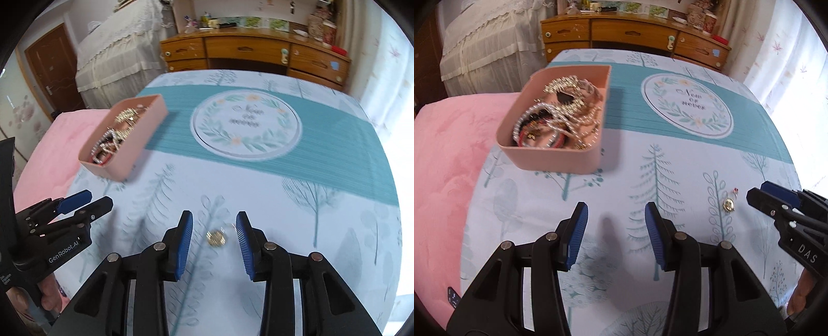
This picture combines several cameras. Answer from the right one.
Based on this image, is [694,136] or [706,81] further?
[706,81]

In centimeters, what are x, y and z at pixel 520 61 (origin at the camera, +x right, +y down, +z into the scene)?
(-64.8, -68.9, 77.0)

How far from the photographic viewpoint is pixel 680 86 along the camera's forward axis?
0.302 m

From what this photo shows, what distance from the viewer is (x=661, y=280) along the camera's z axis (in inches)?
4.80

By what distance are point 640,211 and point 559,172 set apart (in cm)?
10.2

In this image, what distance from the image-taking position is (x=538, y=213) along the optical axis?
0.150m

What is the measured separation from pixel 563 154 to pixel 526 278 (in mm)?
138

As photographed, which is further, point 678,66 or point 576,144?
point 678,66

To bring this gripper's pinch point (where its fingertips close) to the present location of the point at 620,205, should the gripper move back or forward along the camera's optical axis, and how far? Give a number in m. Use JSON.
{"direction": "forward", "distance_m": 0.032}

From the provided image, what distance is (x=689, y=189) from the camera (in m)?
0.177

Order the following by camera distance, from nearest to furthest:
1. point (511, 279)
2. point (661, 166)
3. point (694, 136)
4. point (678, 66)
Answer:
point (511, 279)
point (661, 166)
point (694, 136)
point (678, 66)

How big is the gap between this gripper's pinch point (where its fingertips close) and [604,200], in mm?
37

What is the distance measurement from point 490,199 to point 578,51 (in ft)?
1.459

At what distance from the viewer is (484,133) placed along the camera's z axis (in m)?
0.363

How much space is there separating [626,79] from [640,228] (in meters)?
0.278

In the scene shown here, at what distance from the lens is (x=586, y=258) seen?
0.433 ft

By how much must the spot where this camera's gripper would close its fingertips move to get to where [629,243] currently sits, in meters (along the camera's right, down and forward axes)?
(0.013, 0.045, 0.012)

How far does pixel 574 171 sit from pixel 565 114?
8.4 centimetres

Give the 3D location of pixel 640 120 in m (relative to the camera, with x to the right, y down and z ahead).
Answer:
(0.036, -0.065, 0.231)

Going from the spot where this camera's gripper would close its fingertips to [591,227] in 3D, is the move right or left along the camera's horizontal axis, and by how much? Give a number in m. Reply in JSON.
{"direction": "left", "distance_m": 0.025}

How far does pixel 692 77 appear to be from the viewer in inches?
13.34

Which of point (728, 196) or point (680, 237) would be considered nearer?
point (680, 237)

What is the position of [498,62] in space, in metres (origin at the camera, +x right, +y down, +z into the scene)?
(-0.890, -0.755, 0.765)

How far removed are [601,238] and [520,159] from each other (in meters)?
0.120

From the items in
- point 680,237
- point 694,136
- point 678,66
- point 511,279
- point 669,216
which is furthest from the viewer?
point 678,66

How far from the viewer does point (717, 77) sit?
380 millimetres

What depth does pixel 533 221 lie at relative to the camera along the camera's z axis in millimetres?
145
